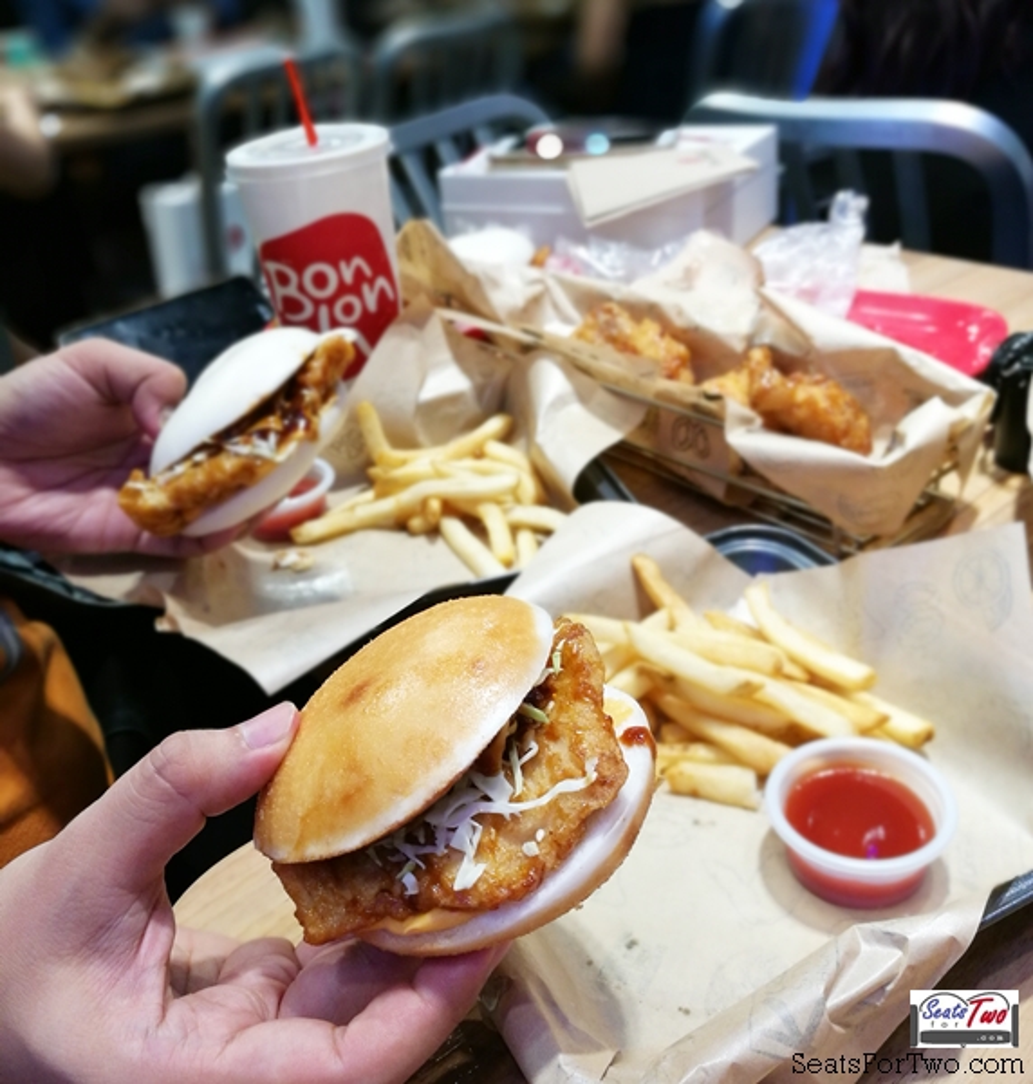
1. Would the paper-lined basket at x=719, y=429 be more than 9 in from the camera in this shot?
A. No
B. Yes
B
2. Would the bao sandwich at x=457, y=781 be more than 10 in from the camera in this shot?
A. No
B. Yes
B
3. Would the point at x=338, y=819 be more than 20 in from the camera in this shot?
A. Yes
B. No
B
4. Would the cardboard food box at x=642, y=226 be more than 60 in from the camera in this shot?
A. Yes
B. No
B
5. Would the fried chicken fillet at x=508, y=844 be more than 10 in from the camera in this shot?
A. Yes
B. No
A
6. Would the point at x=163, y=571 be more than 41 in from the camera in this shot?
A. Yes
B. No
B
